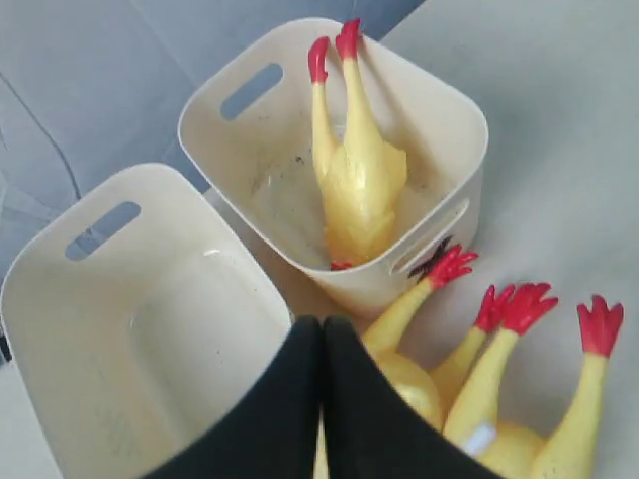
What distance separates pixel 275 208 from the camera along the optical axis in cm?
52.3

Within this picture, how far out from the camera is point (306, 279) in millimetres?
479

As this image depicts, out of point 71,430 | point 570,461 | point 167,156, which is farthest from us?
point 167,156

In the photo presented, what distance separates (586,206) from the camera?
44.7cm

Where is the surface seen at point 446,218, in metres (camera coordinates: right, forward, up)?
(0.094, 0.370, 0.015)

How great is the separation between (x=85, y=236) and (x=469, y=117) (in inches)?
14.39

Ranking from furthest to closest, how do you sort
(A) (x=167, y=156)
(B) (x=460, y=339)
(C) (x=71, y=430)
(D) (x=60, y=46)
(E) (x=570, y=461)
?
(A) (x=167, y=156) > (D) (x=60, y=46) > (B) (x=460, y=339) > (C) (x=71, y=430) > (E) (x=570, y=461)

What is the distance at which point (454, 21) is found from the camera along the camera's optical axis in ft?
1.943

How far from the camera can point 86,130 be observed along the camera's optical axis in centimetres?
58.6

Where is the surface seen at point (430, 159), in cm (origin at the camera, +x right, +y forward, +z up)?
(10.2, 45.5, 7.4)

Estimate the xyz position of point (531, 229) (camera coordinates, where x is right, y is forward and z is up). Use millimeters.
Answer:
(190, 451, 9)

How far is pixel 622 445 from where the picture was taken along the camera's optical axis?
1.199ft

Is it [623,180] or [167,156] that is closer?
[623,180]

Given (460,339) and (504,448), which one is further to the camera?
(460,339)

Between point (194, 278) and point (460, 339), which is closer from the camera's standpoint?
point (460, 339)

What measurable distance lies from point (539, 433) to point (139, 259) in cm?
38.0

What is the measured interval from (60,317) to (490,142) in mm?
433

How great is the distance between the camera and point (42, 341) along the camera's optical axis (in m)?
0.395

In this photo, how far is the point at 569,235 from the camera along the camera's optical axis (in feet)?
1.442

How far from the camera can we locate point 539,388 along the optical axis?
1.299 ft

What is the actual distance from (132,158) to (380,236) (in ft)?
1.271

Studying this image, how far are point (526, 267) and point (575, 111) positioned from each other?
176mm

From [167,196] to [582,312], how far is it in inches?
13.51
